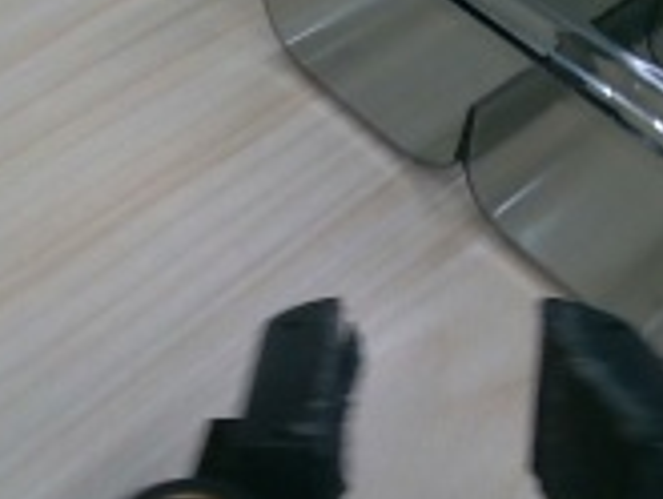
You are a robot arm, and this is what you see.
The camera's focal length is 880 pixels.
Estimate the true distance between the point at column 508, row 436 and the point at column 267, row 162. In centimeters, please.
~7.6 cm

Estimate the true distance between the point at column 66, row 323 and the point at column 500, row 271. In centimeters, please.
~8.3 cm

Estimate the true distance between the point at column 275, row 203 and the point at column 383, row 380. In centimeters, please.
~4.5 cm

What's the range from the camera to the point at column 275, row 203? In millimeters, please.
Looks like 179 mm.

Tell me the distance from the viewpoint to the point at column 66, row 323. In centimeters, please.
About 16.1 cm.

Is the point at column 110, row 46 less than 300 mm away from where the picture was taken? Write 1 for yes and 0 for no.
1

